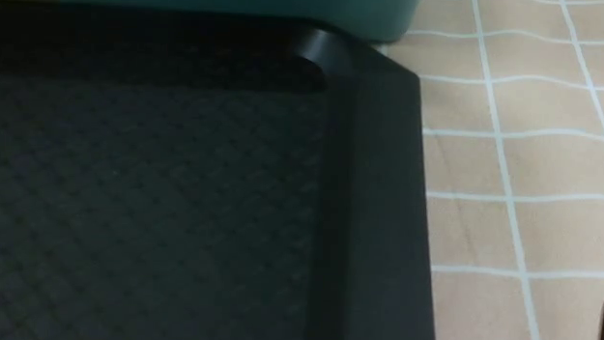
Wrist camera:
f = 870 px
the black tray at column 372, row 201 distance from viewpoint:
30.0 cm
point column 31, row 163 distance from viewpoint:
35.1 cm
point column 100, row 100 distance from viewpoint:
38.6 cm
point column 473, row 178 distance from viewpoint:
36.3 cm
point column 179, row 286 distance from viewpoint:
30.3 cm
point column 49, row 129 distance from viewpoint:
36.8 cm
